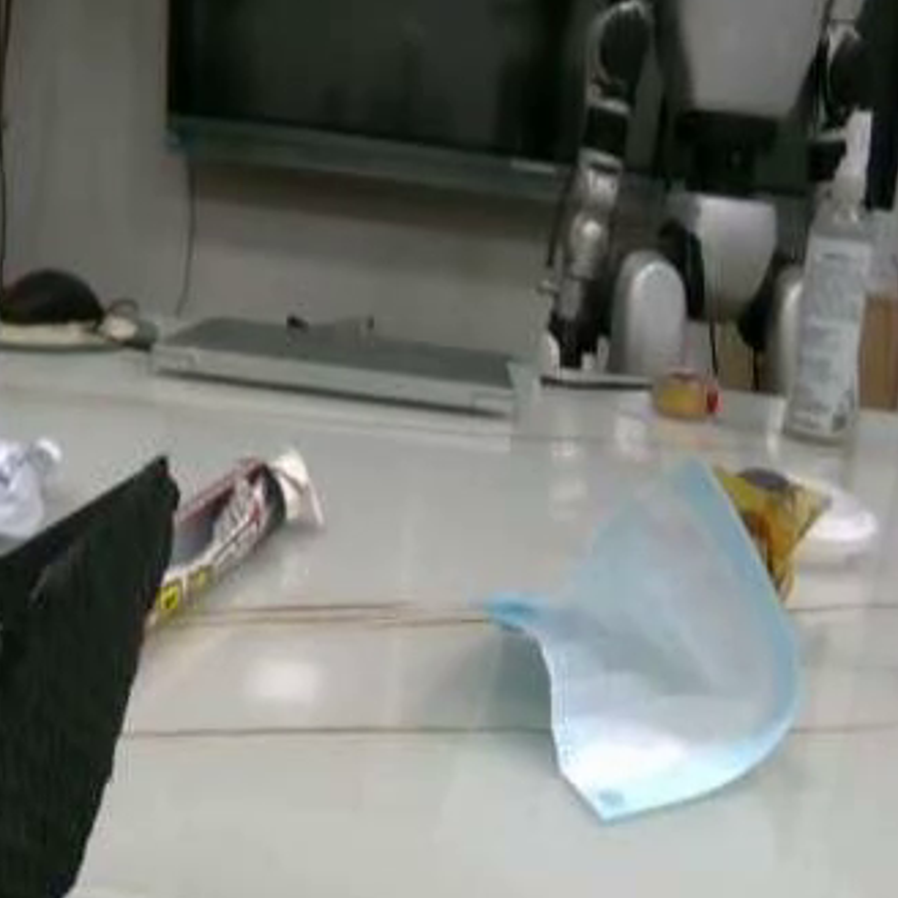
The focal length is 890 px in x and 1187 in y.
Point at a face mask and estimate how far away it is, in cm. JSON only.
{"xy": [670, 642], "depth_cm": 34.4}
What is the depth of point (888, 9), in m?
2.306
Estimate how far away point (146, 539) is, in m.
0.115
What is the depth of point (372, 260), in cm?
259.6
